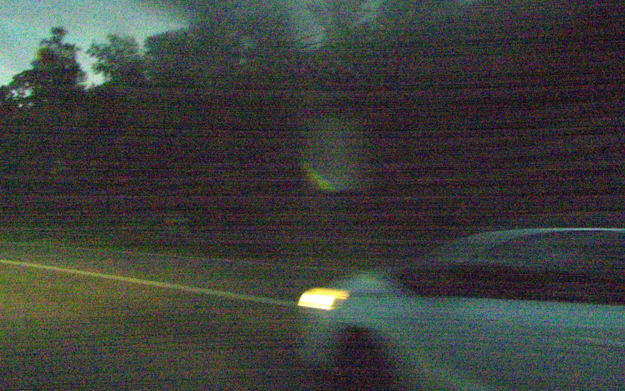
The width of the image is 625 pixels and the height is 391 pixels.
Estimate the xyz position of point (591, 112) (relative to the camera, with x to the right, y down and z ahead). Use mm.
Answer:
(8774, -2497, 11599)

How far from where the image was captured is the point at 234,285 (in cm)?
802

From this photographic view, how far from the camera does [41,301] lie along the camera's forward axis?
6764 millimetres

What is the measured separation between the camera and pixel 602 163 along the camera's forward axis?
10976 millimetres

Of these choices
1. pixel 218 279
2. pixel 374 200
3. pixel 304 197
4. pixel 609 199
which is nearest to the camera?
pixel 218 279

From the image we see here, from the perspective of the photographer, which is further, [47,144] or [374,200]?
[47,144]

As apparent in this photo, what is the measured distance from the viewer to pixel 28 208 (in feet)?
113

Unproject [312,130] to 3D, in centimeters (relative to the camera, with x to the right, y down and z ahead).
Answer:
(0, -196, 1226)

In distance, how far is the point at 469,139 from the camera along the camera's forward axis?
43.8ft

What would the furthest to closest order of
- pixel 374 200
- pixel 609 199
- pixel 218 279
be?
pixel 374 200 → pixel 609 199 → pixel 218 279

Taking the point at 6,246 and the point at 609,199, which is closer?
the point at 609,199

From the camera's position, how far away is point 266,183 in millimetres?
18915

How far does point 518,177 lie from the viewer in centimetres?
1259

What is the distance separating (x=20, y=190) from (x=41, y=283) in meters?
33.9

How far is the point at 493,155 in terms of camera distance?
12.8 meters

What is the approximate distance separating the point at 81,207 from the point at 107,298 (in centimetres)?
2570

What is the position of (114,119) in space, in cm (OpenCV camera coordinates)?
(-1447, -537, 2944)

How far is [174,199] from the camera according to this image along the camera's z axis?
22.7m

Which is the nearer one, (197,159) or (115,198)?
(197,159)

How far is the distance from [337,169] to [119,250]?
9854 millimetres

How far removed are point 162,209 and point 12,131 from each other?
24.4m

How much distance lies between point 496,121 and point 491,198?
8.36ft

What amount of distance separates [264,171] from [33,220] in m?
20.1
